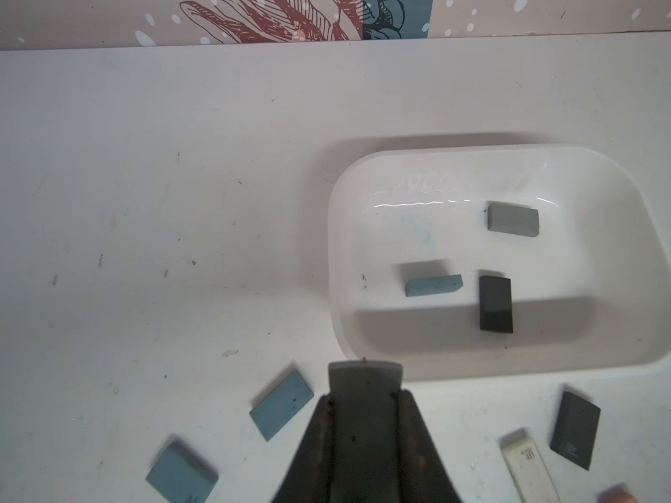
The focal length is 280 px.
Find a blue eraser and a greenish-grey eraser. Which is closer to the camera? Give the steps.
Blue eraser: pixel (271, 414), depth ≈ 21.6 cm
Greenish-grey eraser: pixel (511, 219), depth ≈ 26.6 cm
Compare the depths: 21.6 < 26.6
Closer to the camera: blue eraser
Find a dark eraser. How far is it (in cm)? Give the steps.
Location: (578, 414)
Opposite edges: (555, 425), (595, 435)
Size in the image = sqrt((595 - 555)^2 + (435 - 425)^2) = 41 px
Real size ≈ 3.0 cm
Depth = focal length * real size / size in the image = 280 * 3.0 / 41 = 20.5 cm
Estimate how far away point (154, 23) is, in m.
0.34
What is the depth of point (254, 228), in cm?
27.2
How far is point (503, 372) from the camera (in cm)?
21.5
